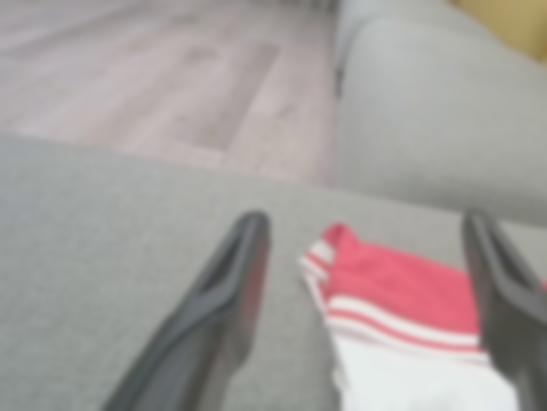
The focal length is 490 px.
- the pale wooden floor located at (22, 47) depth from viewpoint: 158.9 cm
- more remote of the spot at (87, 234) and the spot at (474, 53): the spot at (474, 53)
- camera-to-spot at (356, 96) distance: 98.4 cm
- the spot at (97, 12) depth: 212.8 cm
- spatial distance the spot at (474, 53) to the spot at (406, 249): 89.8 cm
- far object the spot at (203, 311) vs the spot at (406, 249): the spot at (406, 249)
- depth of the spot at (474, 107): 67.2 cm
